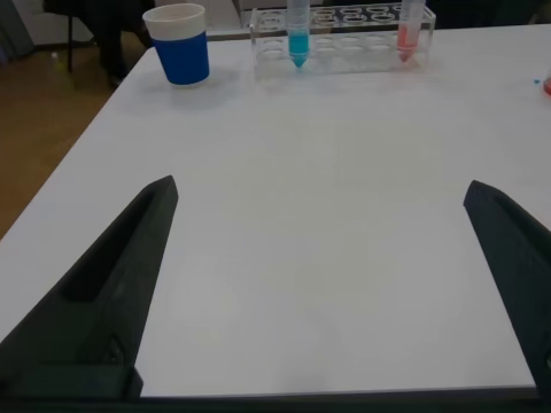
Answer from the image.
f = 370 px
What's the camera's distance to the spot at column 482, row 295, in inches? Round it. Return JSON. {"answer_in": 10}
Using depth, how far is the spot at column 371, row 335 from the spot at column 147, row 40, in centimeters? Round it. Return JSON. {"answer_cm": 244}
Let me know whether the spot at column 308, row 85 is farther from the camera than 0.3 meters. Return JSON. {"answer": true}
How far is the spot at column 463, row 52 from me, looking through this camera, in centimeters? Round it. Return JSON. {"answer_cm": 55}
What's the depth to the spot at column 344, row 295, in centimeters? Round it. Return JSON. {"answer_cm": 25}
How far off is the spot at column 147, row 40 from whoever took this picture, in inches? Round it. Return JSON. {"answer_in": 89}
